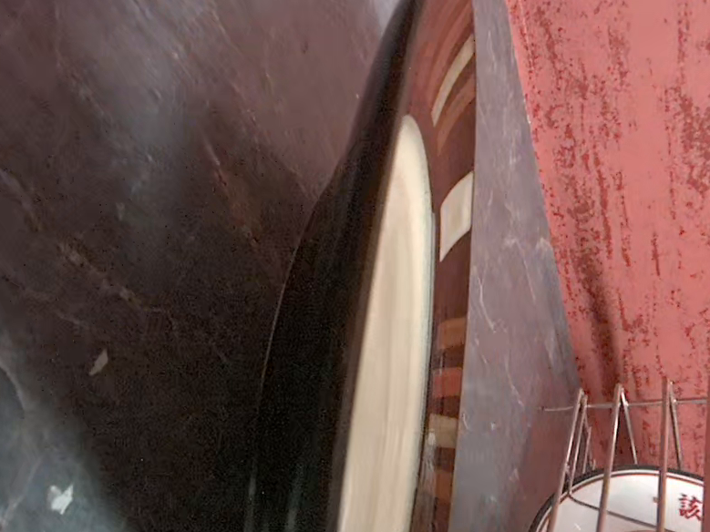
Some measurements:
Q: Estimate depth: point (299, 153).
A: 8.1 inches
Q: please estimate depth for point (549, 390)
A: 19.0 inches
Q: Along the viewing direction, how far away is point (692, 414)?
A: 22.5 inches
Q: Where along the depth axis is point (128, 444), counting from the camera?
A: 5.7 inches
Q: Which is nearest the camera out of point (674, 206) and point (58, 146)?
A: point (58, 146)
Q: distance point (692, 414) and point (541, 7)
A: 13.9 inches
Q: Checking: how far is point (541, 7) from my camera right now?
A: 17.4 inches
